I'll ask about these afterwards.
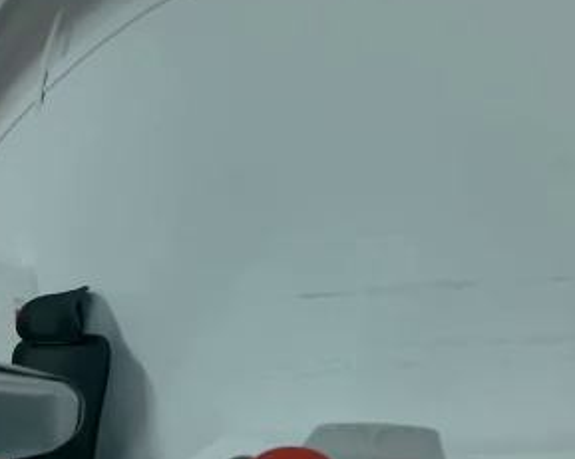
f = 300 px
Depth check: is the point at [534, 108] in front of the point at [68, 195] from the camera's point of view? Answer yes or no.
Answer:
yes
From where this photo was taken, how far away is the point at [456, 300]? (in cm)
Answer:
48.7
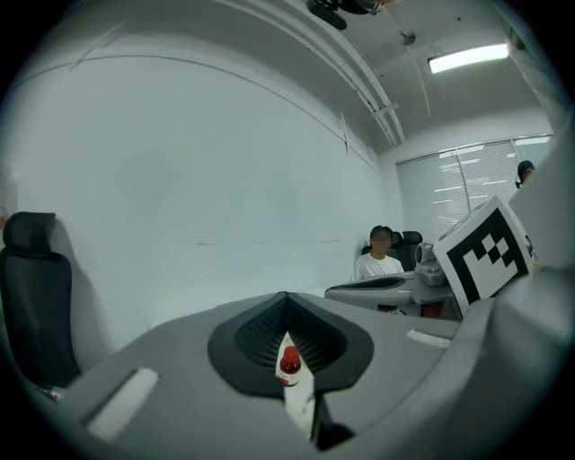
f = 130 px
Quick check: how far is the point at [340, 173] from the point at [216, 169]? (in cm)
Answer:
106.5
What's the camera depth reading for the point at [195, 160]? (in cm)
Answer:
49.3
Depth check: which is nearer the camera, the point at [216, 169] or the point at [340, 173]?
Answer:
point at [216, 169]
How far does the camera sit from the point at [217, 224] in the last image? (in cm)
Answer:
54.9
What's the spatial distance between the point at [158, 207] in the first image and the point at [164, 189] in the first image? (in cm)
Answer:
4.9
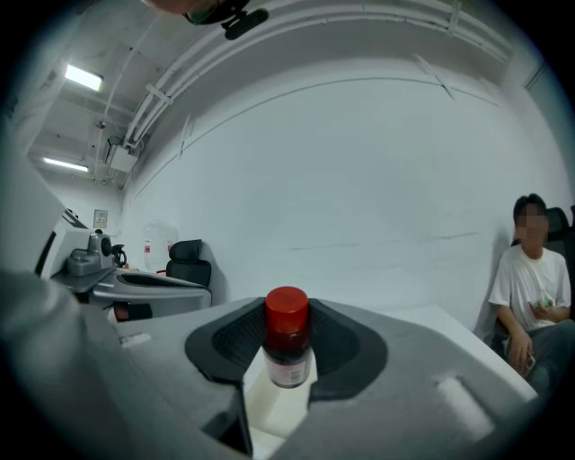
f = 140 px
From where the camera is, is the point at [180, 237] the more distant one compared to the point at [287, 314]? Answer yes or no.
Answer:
yes
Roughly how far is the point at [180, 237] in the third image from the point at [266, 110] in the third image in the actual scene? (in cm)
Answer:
124.7
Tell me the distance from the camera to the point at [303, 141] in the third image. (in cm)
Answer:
69.4
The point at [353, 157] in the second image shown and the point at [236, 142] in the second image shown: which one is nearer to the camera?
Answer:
point at [236, 142] in the second image shown
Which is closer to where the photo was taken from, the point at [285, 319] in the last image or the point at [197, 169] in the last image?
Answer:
point at [285, 319] in the last image
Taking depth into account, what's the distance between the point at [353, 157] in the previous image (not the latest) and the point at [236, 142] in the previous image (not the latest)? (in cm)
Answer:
141.4
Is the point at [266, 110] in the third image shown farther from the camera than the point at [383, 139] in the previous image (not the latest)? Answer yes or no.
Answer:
no
